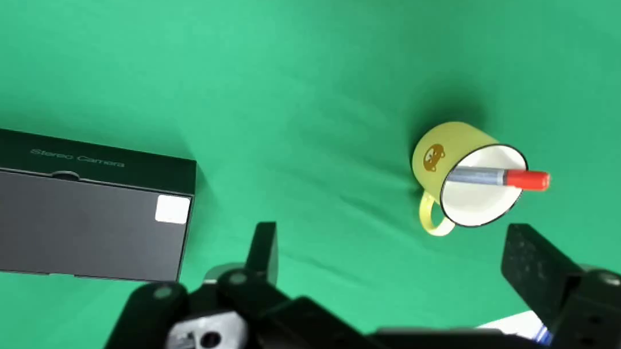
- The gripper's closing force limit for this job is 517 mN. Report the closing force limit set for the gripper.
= The closing force limit is 517 mN.
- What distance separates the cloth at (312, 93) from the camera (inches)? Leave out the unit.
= 16.9
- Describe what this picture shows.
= A robot gripper is over a green surface that has a dark Stereo Camera box on the left and a yellow mug holding a red-capped marker on the right.
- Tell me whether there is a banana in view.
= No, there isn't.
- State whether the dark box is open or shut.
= Shut
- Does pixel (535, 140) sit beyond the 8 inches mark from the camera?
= yes
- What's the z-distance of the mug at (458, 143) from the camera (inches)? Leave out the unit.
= 16.6
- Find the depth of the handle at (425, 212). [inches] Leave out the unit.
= 19.2
